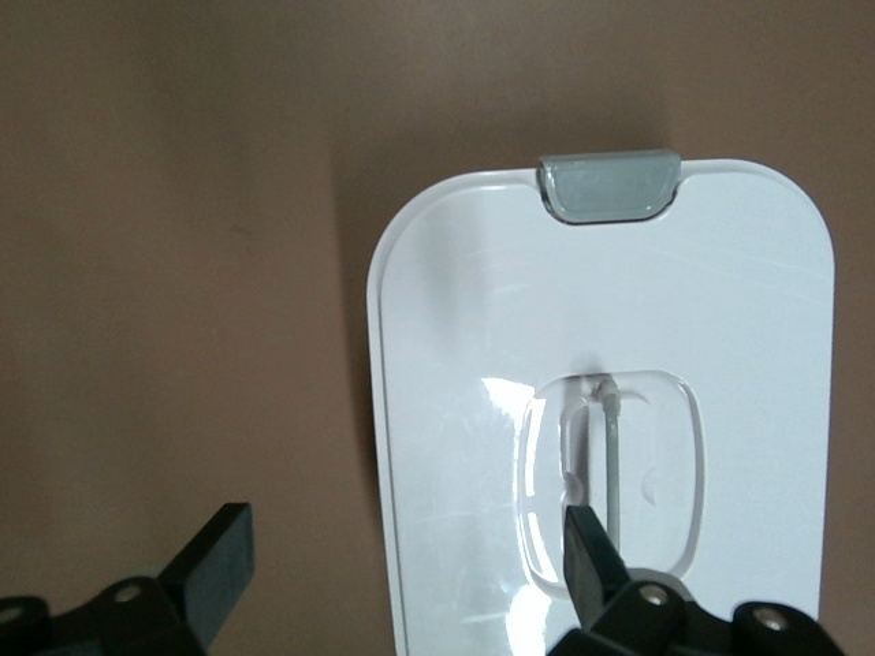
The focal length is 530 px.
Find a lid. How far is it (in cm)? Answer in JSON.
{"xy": [527, 324], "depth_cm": 26.0}
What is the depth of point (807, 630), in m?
0.092
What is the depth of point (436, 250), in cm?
25.2
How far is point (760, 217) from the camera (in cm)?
25.7
